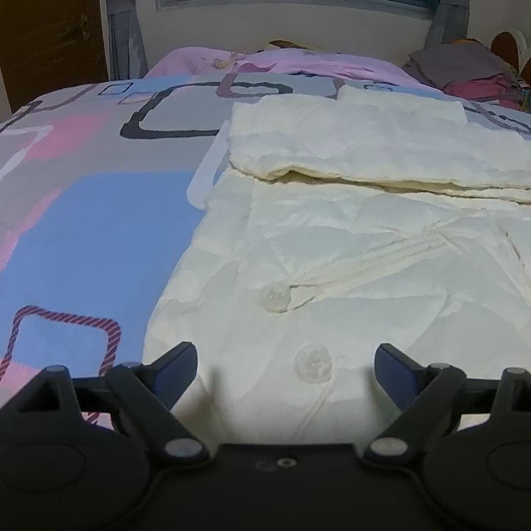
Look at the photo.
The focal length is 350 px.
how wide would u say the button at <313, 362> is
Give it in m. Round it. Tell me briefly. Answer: Measured across, the button at <313, 362> comes to 0.02 m.
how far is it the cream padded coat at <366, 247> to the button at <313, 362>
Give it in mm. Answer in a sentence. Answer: The 3D distance between the cream padded coat at <366, 247> and the button at <313, 362> comes to 111 mm.
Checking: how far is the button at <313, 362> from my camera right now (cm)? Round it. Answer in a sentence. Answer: Seen from the camera, the button at <313, 362> lies at a depth of 20 cm.
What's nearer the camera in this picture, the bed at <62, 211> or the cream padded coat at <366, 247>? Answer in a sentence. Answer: Looking at the bed at <62, 211> and the cream padded coat at <366, 247>, what sits nearer the lens is the cream padded coat.
